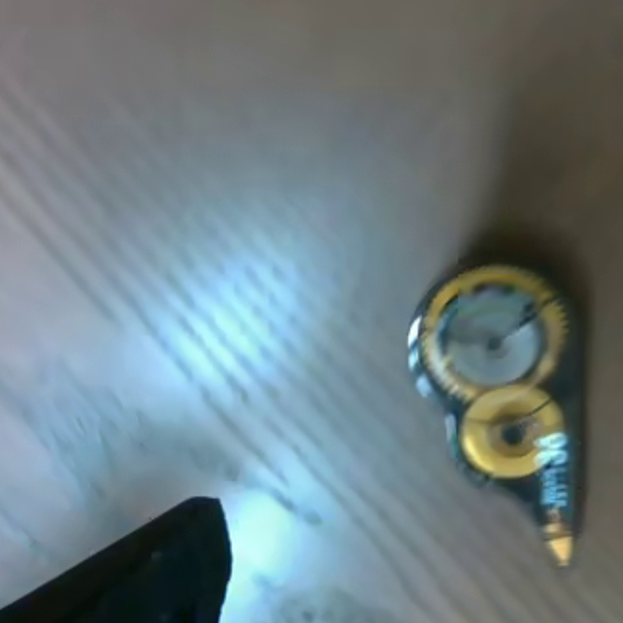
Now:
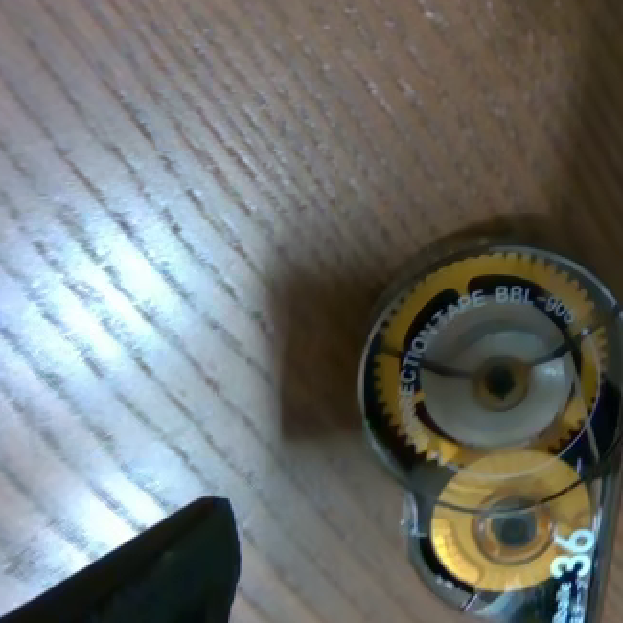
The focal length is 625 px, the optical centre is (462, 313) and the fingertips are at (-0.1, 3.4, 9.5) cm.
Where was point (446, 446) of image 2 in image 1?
[467, 386]
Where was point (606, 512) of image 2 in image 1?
[576, 417]
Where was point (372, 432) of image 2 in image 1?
[426, 381]
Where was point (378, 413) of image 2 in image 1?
[427, 368]
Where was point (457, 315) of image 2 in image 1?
[463, 306]
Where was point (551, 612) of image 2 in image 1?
[541, 489]
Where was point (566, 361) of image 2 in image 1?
[533, 329]
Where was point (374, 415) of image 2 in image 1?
[426, 370]
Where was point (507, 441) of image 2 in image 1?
[503, 380]
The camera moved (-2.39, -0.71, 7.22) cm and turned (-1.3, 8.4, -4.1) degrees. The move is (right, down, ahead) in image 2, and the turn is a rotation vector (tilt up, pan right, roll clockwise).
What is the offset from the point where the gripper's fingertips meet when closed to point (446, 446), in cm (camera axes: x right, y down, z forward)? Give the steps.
Same point in image 1: (467, 386)
Lens distortion: small
Corrected for the turn = (467, 386) rotated by (1.3, -8.4, 4.1) degrees = (370, 369)
Shift in y = 369 − 446 = -77 px
Pixels from centre = 369 − 313 = 56 px
Depth = (focal length × move down − pixels from centre × move ahead) ÷ shift = (625 × (-0.71) − 56 × 7.22) ÷ (-77) = (-443.75 − 404.32) ÷ (-77) = -848.07 ÷ (-77) = 11.0 cm
Right of the camera = (x − centre x) × depth ÷ focal length = (446 − 462) × 11.0 ÷ 625 = -0.3 cm
Down from the camera = (y − centre y) × depth ÷ focal length = (446 − 313) × 11.0 ÷ 625 = 2.3 cm
From the fingertips = (right, down, depth) − fingertips = (-0.3, 2.3, 11.0) − (-0.1, 3.4, 9.5) = (-0.2, -1.1, 1.5) cm
Is that point where the fingertips would close? no
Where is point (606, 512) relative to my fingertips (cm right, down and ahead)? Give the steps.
Same point in image 1: (576, 417)
Lens distortion: small
Corrected for the turn = (576, 417) rotated by (1.3, -8.4, 4.1) degrees = (476, 406)
Shift in x = 476 − 606 = -130 px
Pixels from centre = 476 − 462 = 14 px
Depth = (focal length × move right − pixels from centre × move ahead) ÷ shift = (625 × (-2.39) − 14 × 7.22) ÷ (-130) = (-1493.75 − 101.08) ÷ (-130) = -1594.83 ÷ (-130) = 12.3 cm
Right of the camera = (x − centre x) × depth ÷ focal length = (606 − 462) × 12.3 ÷ 625 = 2.8 cm
Down from the camera = (y − centre y) × depth ÷ focal length = (512 − 313) × 12.3 ÷ 625 = 3.9 cm
From the fingertips = (right, down, depth) − fingertips = (2.8, 3.9, 12.3) − (-0.1, 3.4, 9.5) = (2.9, 0.5, 2.8) cm
Is that point where the fingertips would close? no
